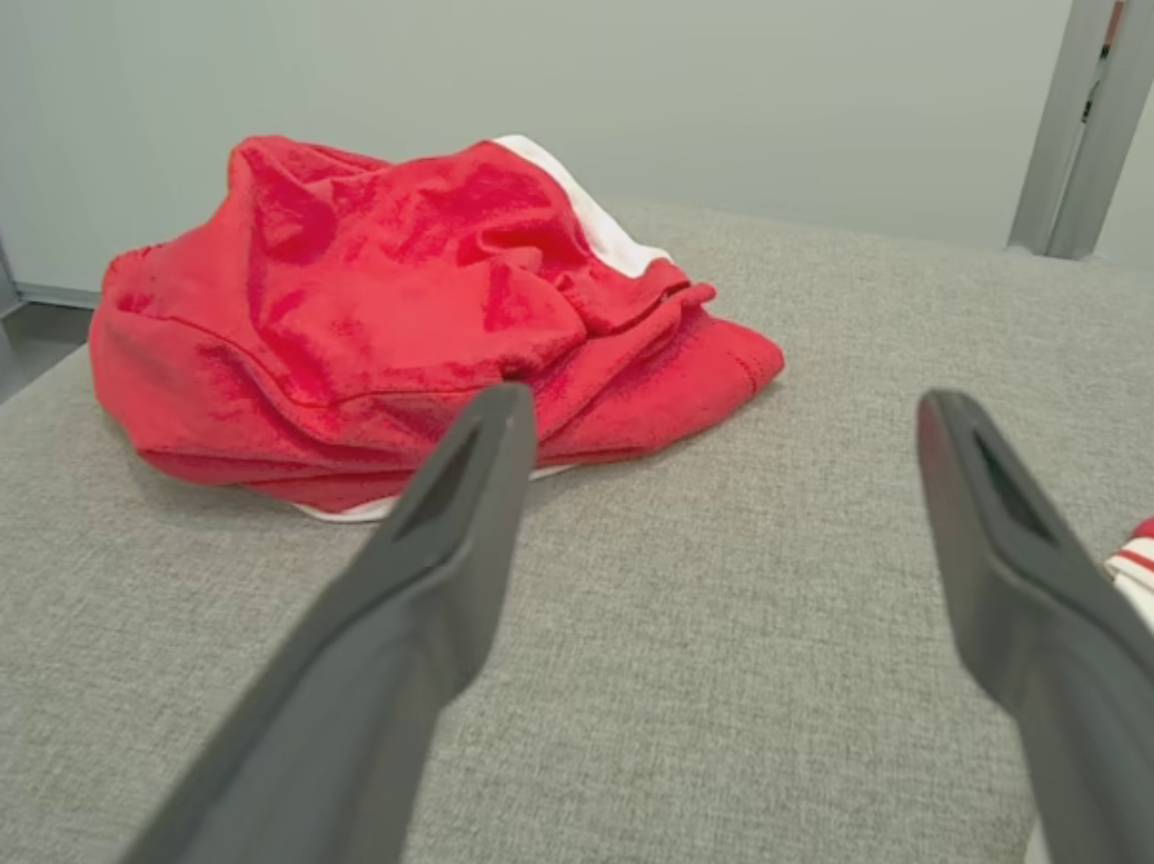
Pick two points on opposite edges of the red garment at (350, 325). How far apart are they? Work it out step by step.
Actual size ≈ 20.8 cm
Edge pixels: (94, 319), (764, 337)
Size in the image = √((764 - 94)² + (337 - 319)²) = 670 px
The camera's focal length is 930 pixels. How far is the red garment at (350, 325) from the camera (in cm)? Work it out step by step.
Distance = focal length · actual size / size in the image = 930 · 20.8 / 670 = 28.9 cm
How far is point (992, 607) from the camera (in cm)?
8.1
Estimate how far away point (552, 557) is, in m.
0.258
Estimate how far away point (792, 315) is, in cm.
37.8
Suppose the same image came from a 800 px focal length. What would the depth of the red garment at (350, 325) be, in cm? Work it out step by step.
Distance = focal length · actual size / size in the image = 800 · 20.8 / 670 = 24.8 cm
